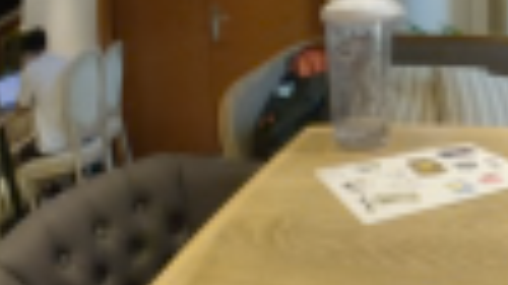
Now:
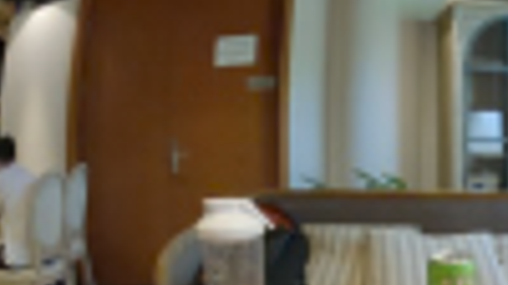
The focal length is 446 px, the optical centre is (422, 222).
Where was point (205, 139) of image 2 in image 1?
[247, 4]
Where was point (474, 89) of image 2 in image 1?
out of view
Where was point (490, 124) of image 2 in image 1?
out of view
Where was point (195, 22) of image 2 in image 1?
out of view
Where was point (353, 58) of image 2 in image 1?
out of view
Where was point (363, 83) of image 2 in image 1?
out of view
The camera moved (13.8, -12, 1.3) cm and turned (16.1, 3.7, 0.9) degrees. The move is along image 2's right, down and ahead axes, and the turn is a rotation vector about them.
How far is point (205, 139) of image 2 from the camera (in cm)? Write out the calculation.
Match in image 1: (247, 4)
Lens distortion: too large to triangulate
Estimated depth ≈ 288.4 cm
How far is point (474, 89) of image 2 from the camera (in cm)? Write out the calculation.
Match in image 1: out of view, so can't triangulate
Estimated depth ≈ 274.9 cm
